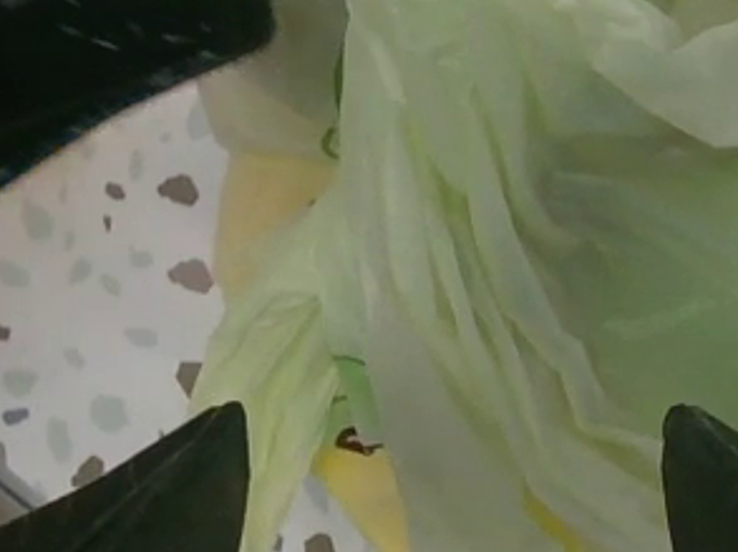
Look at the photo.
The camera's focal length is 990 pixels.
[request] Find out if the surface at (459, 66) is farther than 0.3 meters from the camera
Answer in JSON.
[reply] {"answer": false}
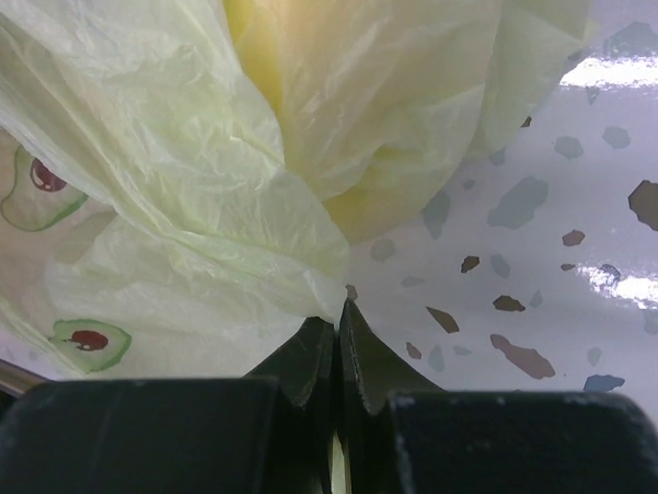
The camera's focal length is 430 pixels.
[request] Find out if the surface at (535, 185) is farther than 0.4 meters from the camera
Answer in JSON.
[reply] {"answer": false}
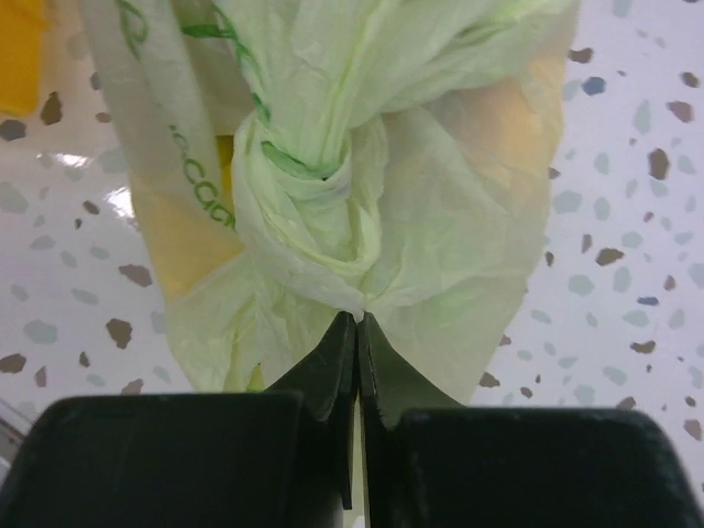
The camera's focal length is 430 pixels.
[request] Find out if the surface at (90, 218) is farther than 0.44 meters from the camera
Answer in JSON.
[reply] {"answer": false}
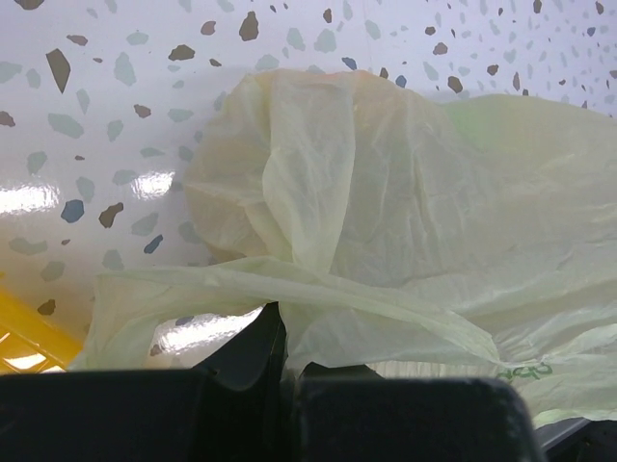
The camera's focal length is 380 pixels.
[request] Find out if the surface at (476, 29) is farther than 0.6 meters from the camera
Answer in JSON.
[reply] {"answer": false}
